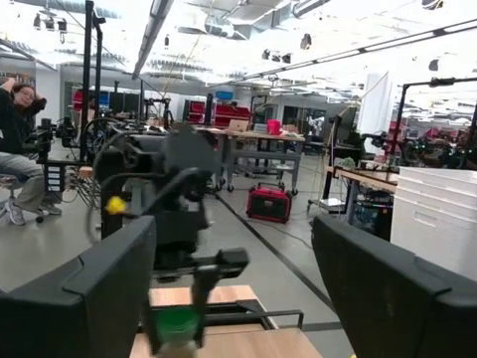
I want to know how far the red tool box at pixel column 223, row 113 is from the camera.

539.7 cm or so.

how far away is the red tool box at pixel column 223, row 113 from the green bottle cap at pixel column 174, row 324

My estimate is 522.6 cm.

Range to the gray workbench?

Maybe 533.8 cm.

